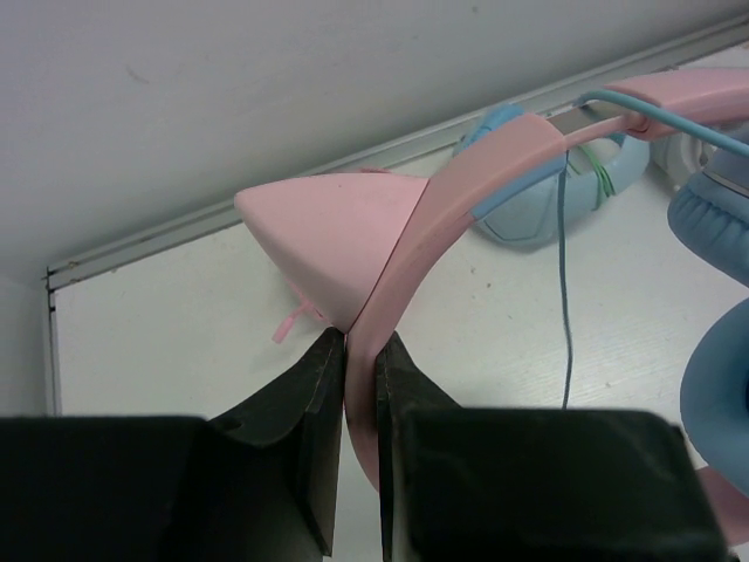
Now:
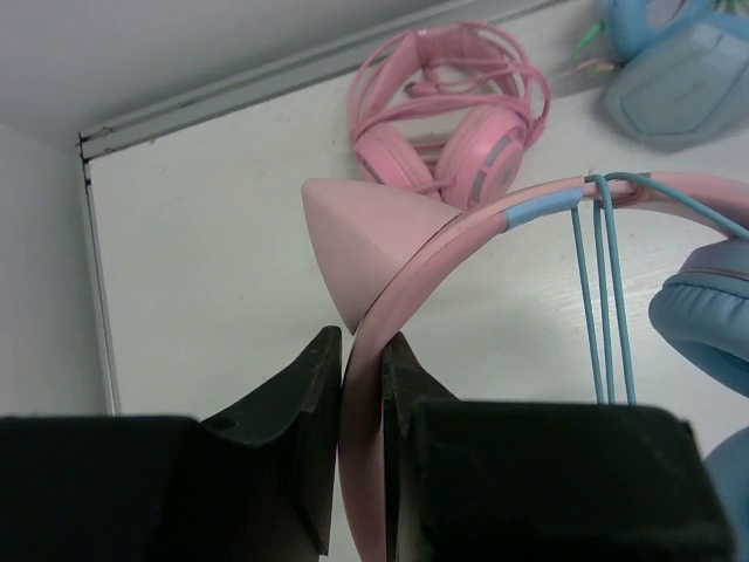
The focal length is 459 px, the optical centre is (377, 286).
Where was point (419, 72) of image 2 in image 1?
hidden
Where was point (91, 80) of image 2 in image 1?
[64, 224]
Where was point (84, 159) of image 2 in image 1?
[50, 290]
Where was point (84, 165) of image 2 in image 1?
[50, 295]
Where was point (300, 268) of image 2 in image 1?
[244, 368]
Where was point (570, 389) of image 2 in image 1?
hidden
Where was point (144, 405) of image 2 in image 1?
hidden
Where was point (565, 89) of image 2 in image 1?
hidden
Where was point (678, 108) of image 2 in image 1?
[519, 221]
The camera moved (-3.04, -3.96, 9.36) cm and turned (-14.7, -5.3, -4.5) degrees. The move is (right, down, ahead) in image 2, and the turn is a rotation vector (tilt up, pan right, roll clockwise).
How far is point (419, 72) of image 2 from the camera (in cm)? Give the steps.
Same point in image 1: hidden, so can't triangulate
Depth by eye ≈ 48.6 cm
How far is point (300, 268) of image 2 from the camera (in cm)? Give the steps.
Same point in image 1: (244, 368)
Lens distortion: small
With the camera's turn undone = (244, 368) rotated by (14.7, 5.3, 4.5) degrees = (289, 240)
Parallax in y = 240 - 268 = -28 px
Pixels from centre = 240 - 286 = -46 px
Depth = (focal length * move down - pixels from centre * move ahead) / parallax = (459 * (-3.96) - (-46) * 9.36) / (-28) = (-1817.64 - (-430.56)) / (-28) = -1387.08 / (-28) = 49.5 cm
